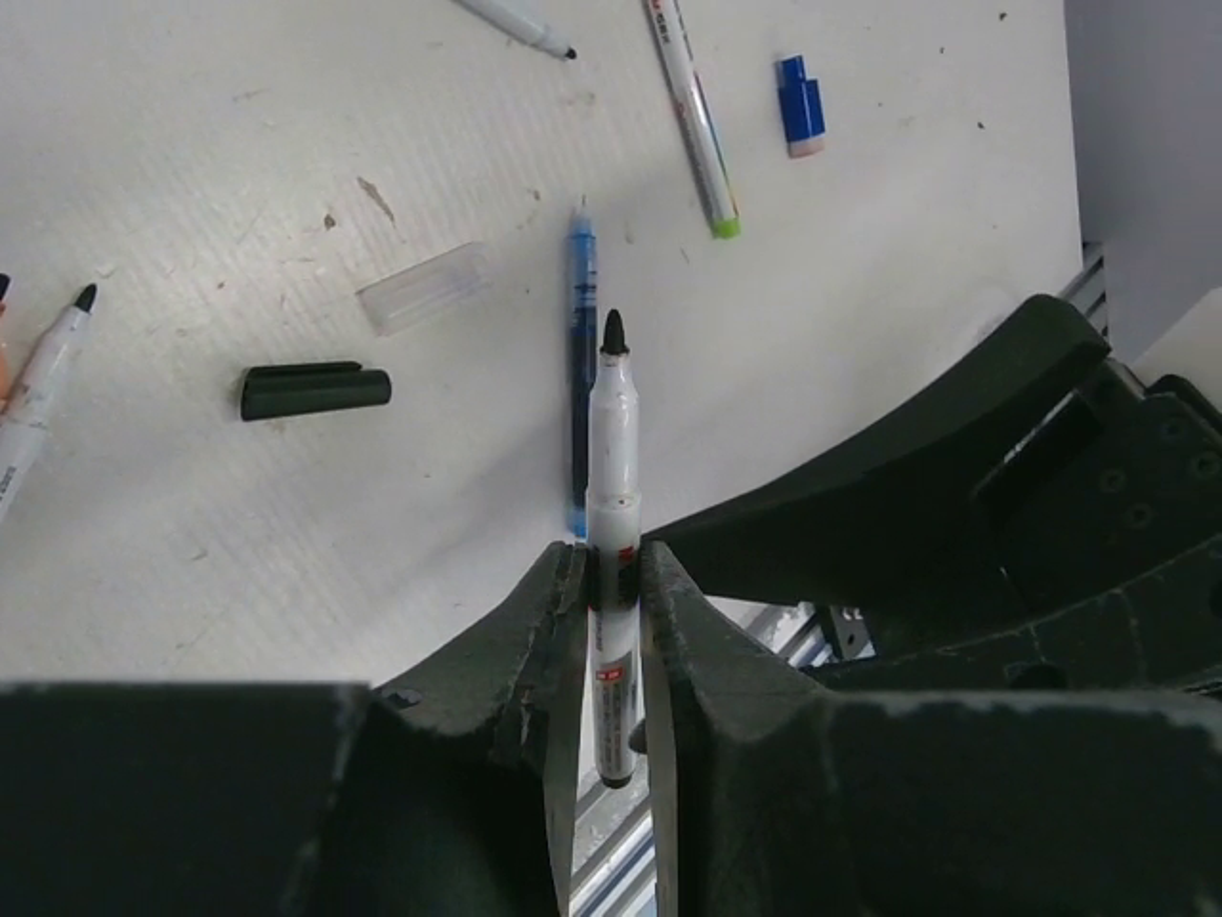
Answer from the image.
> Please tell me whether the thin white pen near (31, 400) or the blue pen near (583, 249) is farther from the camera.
The blue pen
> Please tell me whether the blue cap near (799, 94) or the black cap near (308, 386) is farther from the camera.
The blue cap
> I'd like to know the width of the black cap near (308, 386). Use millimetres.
13 millimetres
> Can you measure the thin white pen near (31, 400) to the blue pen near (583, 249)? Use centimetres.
16.7 centimetres
